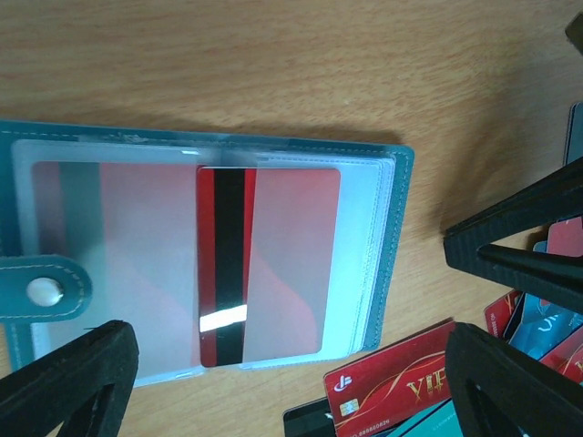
Q1. Which way, left or right, should the red credit card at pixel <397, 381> be dragged across the image to reach the card holder at pixel <106, 198>?
A1. left

Q2. For the card holder at pixel <106, 198> to reach the red credit card, which vertical direction in the image does it need to move?
A2. down

Q3. The red credit card stays put while the card holder at pixel <106, 198> is moved to it. Is that move closer to the camera or farther from the camera?
A3. farther

